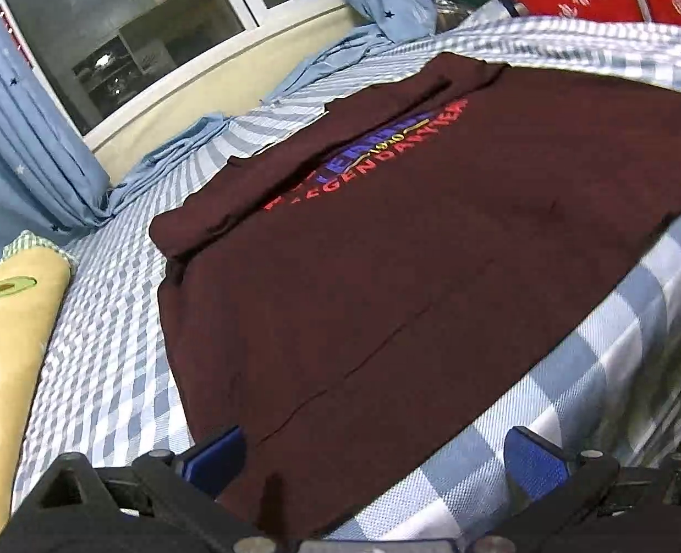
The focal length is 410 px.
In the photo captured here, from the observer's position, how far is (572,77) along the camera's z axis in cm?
35.4

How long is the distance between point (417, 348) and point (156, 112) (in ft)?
4.795

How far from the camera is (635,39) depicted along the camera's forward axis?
0.404 meters

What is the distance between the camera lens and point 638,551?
0.040 meters

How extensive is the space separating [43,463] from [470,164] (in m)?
0.401

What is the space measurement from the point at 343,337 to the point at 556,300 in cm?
10.5

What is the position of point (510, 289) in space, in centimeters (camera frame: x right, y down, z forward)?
(7.9, 0.5, 18.0)

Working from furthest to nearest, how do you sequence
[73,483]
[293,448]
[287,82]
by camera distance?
[287,82]
[293,448]
[73,483]

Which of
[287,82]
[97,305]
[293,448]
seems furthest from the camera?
[287,82]

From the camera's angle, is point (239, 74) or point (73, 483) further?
point (239, 74)

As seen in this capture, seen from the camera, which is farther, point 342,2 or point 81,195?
point 342,2

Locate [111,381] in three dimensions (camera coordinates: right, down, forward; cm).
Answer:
(-17.7, 7.4, 27.0)

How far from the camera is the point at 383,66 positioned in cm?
87.1

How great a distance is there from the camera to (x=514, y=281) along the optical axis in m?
0.183

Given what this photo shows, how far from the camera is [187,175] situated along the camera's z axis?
0.884m

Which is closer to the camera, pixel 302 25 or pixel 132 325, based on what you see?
pixel 132 325

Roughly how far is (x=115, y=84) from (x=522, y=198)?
1.606 m

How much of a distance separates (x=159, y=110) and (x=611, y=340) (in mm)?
1526

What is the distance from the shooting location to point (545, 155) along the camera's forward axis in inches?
9.91

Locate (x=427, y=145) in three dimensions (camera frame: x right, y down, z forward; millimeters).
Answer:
(75, -118, 347)

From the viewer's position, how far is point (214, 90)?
1.355 m

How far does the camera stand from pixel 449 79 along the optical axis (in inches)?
18.52

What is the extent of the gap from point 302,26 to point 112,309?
1.416 m
